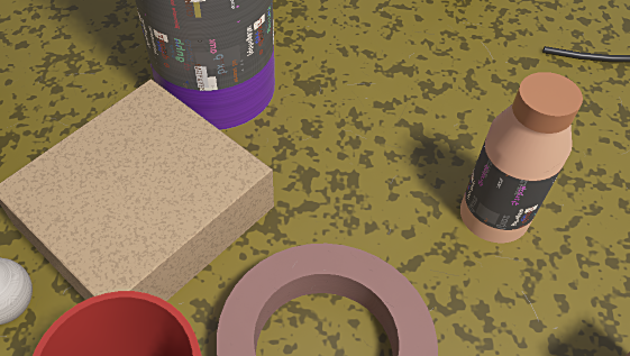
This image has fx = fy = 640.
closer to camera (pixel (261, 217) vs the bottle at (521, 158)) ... bottle at (521, 158)
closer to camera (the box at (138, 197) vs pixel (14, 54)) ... box at (138, 197)
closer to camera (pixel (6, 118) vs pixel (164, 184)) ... pixel (164, 184)
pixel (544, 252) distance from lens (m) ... 0.40
